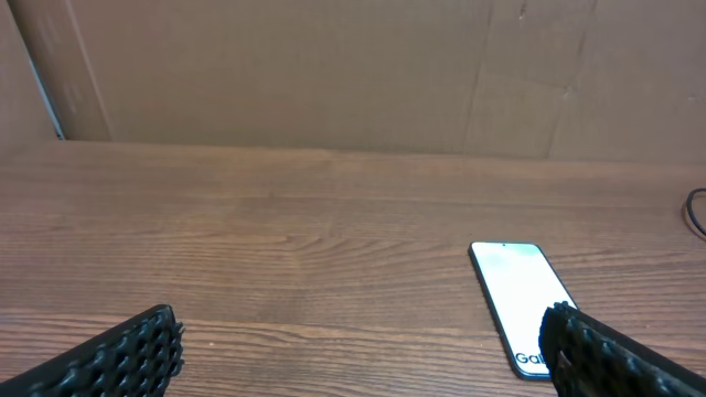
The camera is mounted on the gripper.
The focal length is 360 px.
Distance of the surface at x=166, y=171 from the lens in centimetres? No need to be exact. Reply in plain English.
About 53 centimetres from the camera.
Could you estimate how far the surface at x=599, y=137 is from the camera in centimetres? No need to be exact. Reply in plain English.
60 centimetres, roughly.
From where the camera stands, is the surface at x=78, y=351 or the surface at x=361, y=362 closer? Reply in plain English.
I'd say the surface at x=78, y=351.
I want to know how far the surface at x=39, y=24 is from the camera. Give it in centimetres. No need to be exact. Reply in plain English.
56 centimetres.
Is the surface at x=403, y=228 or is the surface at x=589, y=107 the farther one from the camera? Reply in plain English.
the surface at x=589, y=107
